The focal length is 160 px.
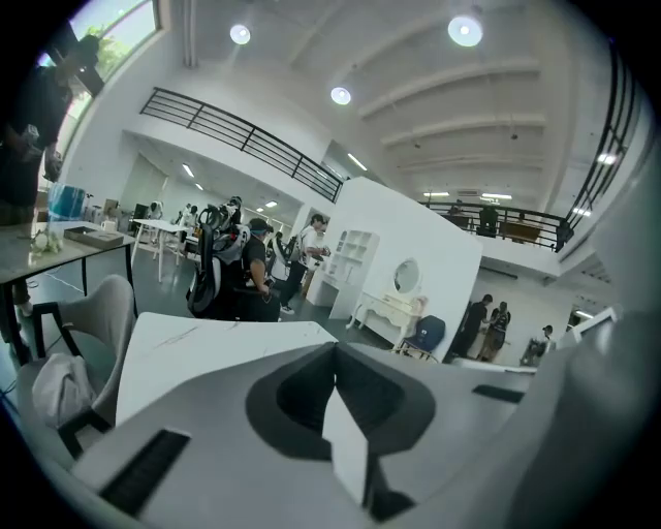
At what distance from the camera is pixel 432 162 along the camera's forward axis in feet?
15.04

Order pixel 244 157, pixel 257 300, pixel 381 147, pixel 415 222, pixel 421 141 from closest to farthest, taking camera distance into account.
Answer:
1. pixel 257 300
2. pixel 415 222
3. pixel 244 157
4. pixel 421 141
5. pixel 381 147

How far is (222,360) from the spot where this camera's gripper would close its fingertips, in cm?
36.6

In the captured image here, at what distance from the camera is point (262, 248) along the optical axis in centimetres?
118.7

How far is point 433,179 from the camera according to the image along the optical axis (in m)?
5.44

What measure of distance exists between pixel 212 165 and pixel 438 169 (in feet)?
24.99

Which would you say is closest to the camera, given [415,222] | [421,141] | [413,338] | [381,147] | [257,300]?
[257,300]

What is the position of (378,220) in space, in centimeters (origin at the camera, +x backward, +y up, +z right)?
(-318.4, 100.0, 102.0)

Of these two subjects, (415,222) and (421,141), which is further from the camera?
(421,141)

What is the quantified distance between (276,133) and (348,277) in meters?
4.21

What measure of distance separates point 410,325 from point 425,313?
369 mm

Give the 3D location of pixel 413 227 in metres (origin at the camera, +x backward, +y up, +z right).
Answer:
(-2.554, 0.705, 1.481)

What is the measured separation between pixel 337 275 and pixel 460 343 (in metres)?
3.03

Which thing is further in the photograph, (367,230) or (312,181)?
(312,181)

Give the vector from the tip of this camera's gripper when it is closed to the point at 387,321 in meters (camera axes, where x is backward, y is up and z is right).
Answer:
(-2.391, -0.889, 0.967)

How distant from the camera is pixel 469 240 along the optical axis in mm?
1830

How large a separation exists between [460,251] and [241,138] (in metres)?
5.21

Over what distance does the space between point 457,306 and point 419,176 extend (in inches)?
248.67

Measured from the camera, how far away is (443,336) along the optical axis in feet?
5.92

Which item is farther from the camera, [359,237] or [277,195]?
[277,195]

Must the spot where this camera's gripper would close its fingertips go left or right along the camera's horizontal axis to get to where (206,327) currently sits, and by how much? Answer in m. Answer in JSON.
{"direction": "left", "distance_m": 0.376}

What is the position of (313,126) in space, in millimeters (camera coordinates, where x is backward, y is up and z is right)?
(-3746, 4259, -529)

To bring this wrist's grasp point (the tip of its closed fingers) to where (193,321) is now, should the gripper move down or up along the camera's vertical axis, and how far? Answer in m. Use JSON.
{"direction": "down", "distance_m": 0.109}

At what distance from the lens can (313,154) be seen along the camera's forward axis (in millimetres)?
4045

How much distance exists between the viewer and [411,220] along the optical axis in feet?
8.57

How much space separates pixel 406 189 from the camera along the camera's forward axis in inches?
252.60

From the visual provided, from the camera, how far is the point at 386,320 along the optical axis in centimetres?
252.1
